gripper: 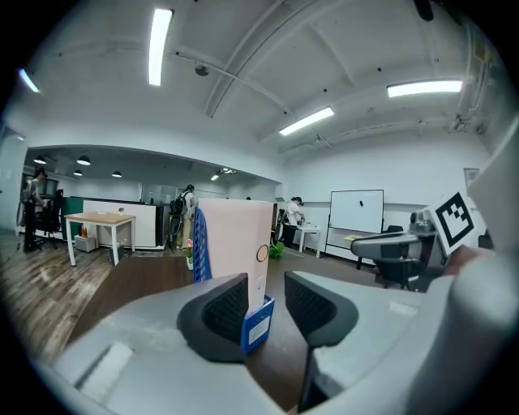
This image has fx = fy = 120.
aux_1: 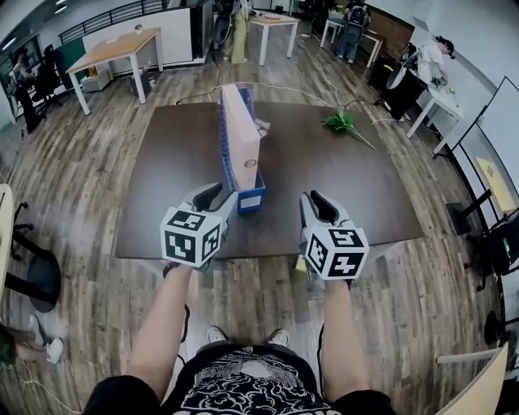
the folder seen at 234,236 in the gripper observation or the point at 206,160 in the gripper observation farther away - the point at 206,160 in the gripper observation
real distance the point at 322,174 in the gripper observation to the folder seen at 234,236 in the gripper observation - 11.4 feet
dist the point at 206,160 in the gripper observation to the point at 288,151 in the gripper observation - 8.3 feet
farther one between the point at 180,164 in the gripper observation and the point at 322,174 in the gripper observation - the point at 180,164 in the gripper observation
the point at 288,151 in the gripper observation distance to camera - 12.1 feet
